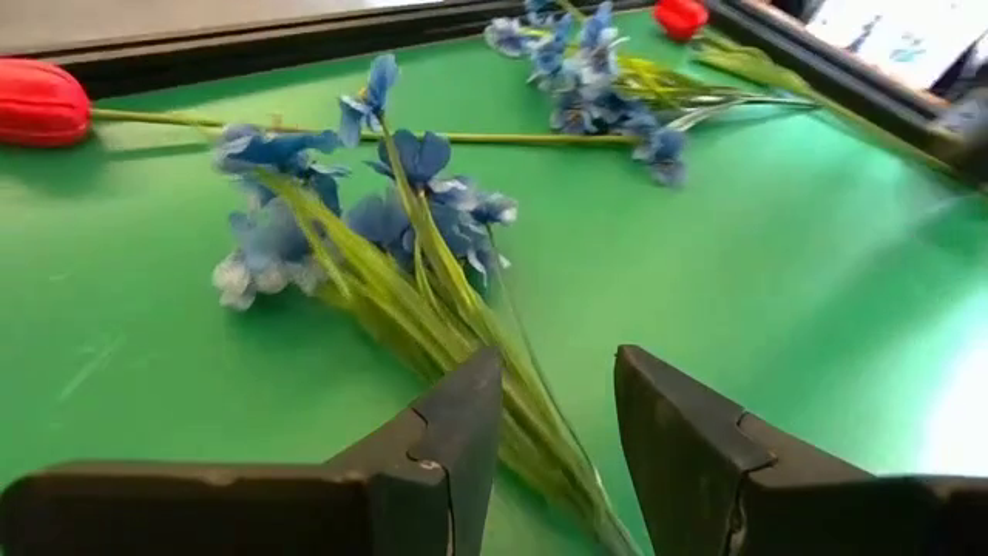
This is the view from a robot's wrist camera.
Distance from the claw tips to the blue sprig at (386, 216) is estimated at 10 centimetres.
